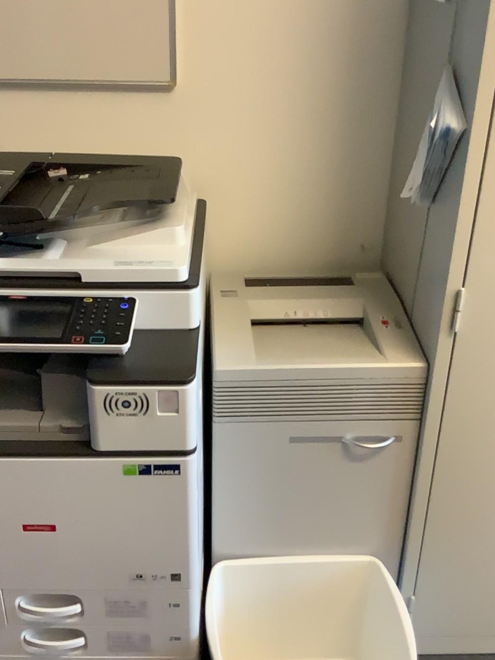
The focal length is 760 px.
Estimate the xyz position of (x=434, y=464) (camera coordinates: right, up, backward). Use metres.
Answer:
(0.40, -0.29, -1.64)

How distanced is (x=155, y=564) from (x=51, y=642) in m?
0.31

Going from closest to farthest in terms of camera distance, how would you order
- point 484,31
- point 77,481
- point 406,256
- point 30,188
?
point 484,31 → point 77,481 → point 30,188 → point 406,256

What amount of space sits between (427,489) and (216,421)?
50 cm

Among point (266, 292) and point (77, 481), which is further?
point (266, 292)

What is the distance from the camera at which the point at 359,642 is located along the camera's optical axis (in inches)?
72.7

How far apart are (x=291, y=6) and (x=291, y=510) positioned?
3.65 feet

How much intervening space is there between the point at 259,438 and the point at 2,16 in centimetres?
106

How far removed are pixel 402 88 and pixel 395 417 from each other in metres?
0.75

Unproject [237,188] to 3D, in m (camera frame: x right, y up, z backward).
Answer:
(-0.02, 0.34, -1.85)

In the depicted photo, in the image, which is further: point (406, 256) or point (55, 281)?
point (406, 256)

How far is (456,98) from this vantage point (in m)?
1.34

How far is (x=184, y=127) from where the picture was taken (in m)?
1.77

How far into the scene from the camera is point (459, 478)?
65.4 inches

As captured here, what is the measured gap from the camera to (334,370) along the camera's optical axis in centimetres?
153

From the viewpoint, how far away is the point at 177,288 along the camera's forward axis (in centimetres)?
140

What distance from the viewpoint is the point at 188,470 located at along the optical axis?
4.50 ft

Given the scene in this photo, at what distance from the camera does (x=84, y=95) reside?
5.63 ft

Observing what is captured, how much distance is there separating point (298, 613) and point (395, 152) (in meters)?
1.12

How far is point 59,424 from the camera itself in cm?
137

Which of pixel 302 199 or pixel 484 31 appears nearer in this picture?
pixel 484 31

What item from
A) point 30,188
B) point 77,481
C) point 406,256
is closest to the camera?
point 77,481

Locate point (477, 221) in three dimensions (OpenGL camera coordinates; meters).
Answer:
(0.42, 0.20, -1.40)
